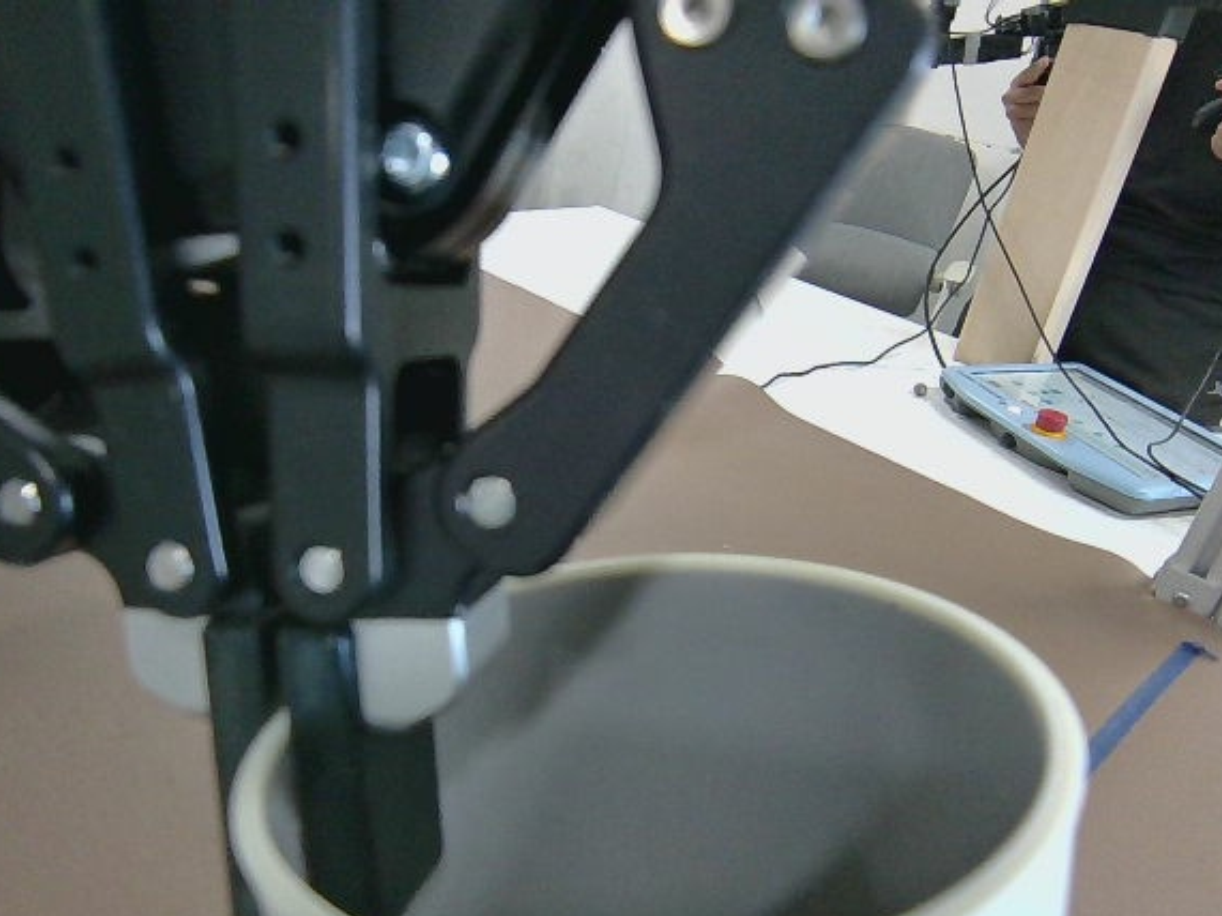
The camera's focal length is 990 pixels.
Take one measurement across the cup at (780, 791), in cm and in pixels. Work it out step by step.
Physical size: about 9.0 cm
Opposite edges: (234, 791), (1083, 791)
Size in pixels = 1083 - 234 = 849 px
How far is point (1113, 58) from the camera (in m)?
1.060
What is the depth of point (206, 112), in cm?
9.9
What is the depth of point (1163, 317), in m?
1.346
